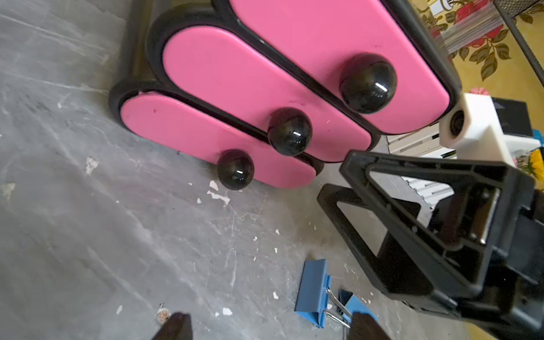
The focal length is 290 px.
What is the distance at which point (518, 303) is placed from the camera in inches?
5.27

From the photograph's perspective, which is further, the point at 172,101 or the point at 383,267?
the point at 383,267

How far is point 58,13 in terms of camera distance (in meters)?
0.207

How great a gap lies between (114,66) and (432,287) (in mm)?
262

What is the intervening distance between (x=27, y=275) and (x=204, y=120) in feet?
0.411

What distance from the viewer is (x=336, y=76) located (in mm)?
167

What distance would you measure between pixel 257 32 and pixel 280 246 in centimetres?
20.3

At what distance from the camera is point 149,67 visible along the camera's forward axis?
6.57 inches

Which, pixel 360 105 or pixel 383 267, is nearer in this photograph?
pixel 360 105

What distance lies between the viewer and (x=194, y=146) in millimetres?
221

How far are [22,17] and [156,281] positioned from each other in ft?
0.617

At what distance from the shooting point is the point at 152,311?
18.8cm

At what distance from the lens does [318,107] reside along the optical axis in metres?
0.189

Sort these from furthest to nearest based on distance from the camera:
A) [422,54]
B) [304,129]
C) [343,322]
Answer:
[343,322], [304,129], [422,54]

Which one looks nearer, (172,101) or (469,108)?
(172,101)

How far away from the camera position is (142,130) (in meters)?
0.202

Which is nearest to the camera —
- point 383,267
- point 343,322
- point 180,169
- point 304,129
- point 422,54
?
point 422,54

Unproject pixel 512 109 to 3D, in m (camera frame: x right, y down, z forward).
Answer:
(0.163, -0.039, 0.200)

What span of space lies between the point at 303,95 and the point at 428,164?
0.264ft

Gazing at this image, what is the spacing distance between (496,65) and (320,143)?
2.384ft

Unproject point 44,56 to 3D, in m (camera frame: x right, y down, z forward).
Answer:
(-0.153, -0.072, 0.190)

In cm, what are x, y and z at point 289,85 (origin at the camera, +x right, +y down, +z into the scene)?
(1.0, -4.7, 17.2)

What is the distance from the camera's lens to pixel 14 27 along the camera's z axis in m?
0.183
